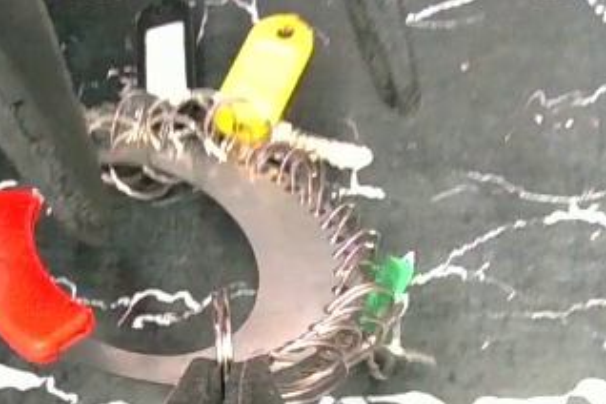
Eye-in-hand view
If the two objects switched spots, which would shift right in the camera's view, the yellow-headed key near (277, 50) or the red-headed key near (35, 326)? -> The red-headed key.
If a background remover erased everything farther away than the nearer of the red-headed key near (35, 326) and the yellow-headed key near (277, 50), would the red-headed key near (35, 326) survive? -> Yes.
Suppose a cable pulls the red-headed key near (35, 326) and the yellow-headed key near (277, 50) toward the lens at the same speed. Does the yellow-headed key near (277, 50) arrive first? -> No.
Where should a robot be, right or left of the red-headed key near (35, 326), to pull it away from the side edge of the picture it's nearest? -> Right.
